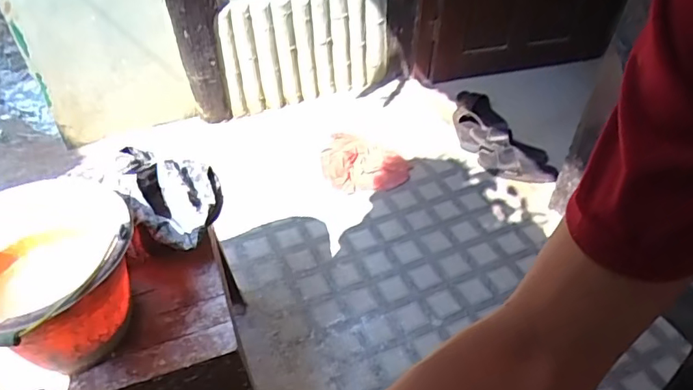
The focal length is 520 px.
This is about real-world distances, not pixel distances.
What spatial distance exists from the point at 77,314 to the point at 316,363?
711mm

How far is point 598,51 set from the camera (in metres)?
2.102

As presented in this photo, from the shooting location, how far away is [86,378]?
76.0 centimetres

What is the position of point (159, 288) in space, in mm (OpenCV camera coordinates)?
(-319, 159, 886)

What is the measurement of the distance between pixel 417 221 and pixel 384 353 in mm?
473

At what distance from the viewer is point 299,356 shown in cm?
130.6

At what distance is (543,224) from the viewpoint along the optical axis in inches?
62.28

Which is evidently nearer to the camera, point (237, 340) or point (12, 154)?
point (237, 340)

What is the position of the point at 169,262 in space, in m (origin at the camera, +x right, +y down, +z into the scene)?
(-0.310, 0.119, 0.908)

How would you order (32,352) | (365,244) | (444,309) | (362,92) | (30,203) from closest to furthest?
1. (32,352)
2. (30,203)
3. (444,309)
4. (365,244)
5. (362,92)

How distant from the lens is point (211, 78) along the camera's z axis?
179.4cm

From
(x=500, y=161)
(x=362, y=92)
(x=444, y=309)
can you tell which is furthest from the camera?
(x=362, y=92)

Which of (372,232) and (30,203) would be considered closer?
(30,203)

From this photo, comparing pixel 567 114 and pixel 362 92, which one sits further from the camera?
pixel 362 92

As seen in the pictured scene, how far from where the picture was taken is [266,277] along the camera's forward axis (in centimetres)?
149.4

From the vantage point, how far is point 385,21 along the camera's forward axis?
1870mm

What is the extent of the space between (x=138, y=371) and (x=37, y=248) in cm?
26.0

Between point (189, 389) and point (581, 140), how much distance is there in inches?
46.18

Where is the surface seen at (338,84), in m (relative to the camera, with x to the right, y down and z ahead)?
(-0.032, -0.440, 2.070)

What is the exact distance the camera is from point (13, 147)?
1823 millimetres

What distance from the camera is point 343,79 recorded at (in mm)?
2043

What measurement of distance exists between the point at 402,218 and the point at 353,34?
0.694 meters

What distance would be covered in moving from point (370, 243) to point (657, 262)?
133.8 cm
